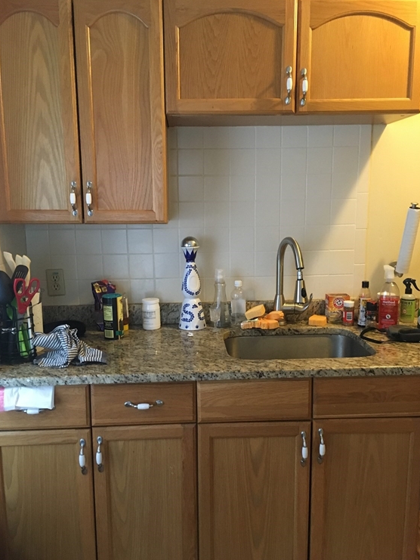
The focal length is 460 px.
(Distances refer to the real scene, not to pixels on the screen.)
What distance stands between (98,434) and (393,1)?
1.76 meters

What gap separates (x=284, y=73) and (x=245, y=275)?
832 millimetres

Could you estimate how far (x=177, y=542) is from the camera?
1.56 m

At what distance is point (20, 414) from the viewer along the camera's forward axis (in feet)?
4.84

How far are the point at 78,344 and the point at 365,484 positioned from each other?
109 cm

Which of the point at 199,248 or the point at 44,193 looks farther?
the point at 199,248

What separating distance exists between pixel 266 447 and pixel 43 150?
1280 millimetres

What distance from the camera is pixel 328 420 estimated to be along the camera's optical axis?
1521 mm

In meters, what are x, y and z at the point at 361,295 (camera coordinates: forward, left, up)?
(1.96, -0.65, -0.06)

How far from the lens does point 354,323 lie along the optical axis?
197 cm

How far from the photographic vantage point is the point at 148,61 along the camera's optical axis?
62.1 inches

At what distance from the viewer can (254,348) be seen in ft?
6.40

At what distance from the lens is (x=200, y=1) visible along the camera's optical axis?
5.08 feet

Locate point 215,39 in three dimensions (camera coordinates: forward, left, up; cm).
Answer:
(157, -2, 82)

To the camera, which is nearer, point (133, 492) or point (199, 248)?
point (133, 492)

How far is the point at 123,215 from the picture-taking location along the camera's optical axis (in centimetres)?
166

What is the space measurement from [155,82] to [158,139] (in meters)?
0.19

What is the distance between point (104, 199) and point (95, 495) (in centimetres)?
101

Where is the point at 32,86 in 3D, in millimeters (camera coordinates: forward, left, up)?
(1578, 611, 665)

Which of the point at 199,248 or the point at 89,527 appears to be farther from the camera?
the point at 199,248

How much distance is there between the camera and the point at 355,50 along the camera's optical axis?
1585mm
